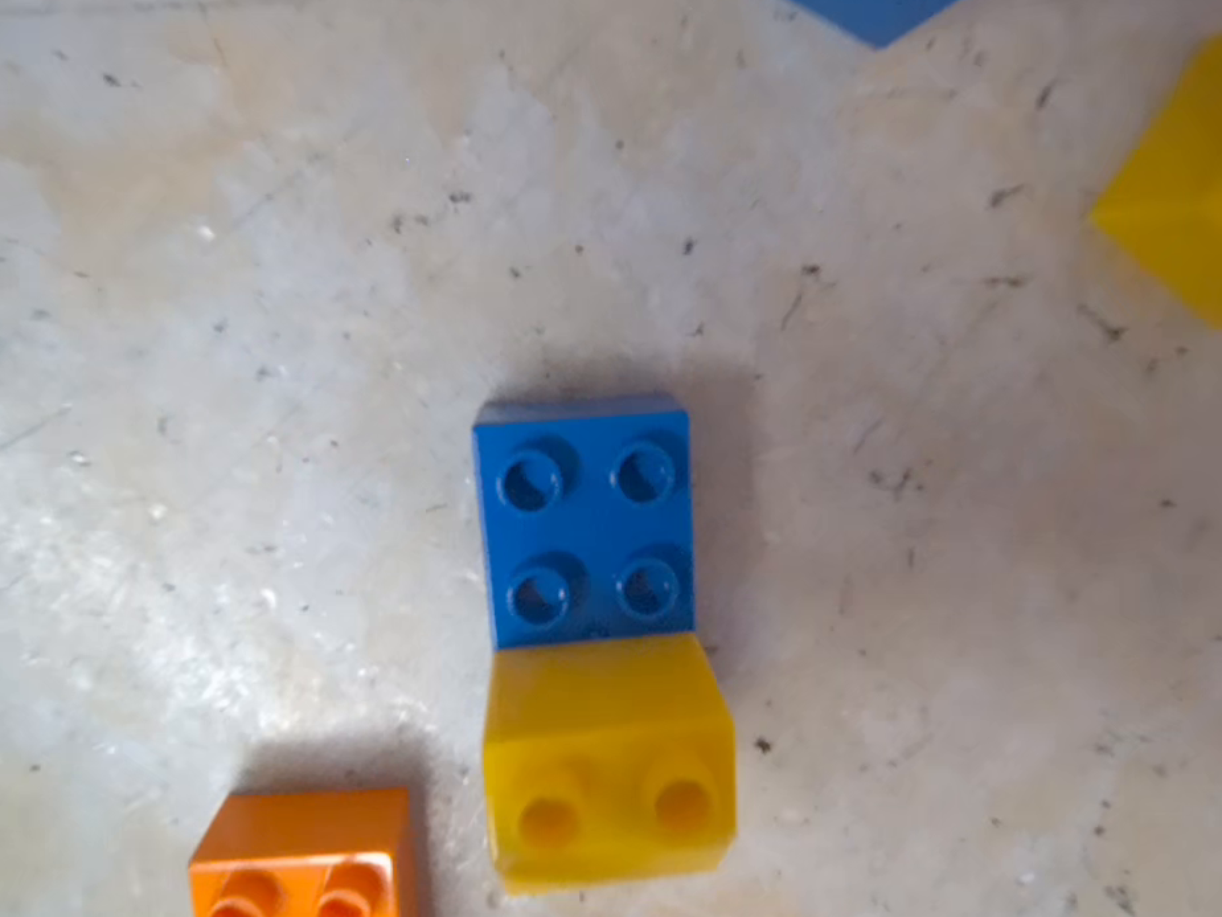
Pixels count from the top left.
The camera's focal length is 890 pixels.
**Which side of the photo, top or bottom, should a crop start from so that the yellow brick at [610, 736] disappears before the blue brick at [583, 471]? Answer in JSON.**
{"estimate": "bottom"}

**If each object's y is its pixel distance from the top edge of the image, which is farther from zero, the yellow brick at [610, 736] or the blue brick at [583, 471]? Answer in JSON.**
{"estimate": "the yellow brick"}

